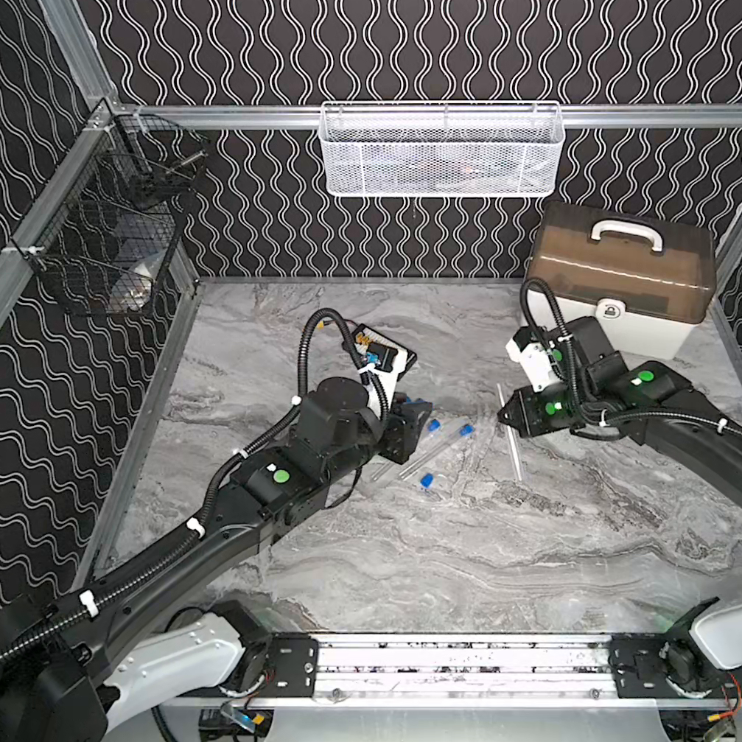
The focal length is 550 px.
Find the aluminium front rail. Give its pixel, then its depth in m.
(348, 670), 0.772 m
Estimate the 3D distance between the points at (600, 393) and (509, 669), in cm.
44.8
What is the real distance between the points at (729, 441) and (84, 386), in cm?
92.9
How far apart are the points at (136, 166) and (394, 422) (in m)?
0.71
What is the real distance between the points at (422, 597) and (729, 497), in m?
0.48
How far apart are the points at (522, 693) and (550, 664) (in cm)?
5.6
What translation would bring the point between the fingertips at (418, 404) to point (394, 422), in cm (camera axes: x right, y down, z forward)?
-2.8, 1.0, -10.4
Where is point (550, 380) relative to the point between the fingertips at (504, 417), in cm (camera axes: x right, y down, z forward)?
4.9, -6.2, -8.7
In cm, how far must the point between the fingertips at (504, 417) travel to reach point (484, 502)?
18.1
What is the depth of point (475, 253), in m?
1.23
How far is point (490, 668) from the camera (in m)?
0.77
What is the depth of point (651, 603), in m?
0.82
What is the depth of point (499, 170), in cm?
97.7
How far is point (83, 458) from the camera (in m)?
0.89
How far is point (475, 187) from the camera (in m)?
0.92
